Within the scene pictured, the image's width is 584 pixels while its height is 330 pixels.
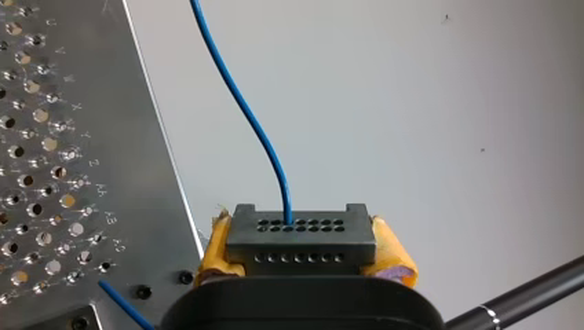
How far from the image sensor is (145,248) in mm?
292

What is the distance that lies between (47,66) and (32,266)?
13.3 cm

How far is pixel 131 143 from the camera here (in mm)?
294

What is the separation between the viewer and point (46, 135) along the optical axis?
277 mm

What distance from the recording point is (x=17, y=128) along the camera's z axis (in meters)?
0.27

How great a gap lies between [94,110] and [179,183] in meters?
0.08

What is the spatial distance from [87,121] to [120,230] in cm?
7.8

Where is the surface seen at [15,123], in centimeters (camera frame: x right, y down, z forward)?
(-18.2, -3.5, 27.2)

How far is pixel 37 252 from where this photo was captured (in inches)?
10.68

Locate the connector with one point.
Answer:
(300, 233)

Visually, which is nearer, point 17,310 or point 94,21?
point 17,310

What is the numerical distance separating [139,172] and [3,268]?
4.03 inches

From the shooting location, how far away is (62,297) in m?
0.27

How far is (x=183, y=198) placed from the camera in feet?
0.99

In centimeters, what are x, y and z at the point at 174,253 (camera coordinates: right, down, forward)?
(-8.6, 5.5, 29.8)

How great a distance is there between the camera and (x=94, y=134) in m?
0.29

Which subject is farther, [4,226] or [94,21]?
[94,21]
